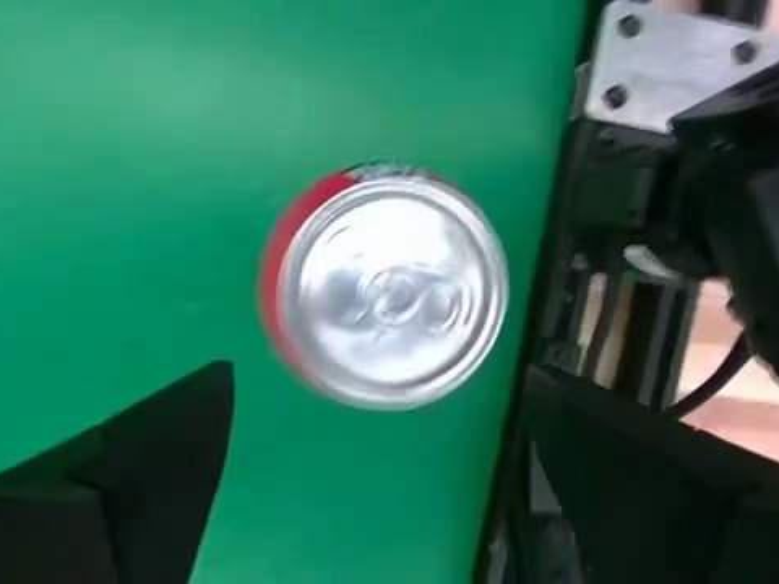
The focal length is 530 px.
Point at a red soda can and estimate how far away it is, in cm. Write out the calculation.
Location: (387, 292)
Opposite edges: (296, 374), (471, 199)
Span in the image = sqrt((471 - 296)^2 + (374 - 199)^2) = 247 px
Actual span: about 5.8 cm
Distance from the camera = focal length * actual span / span in the image = 530 * 5.8 / 247 = 12.4 cm
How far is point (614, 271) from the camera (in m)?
0.24
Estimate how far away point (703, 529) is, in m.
0.06
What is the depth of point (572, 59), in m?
0.23
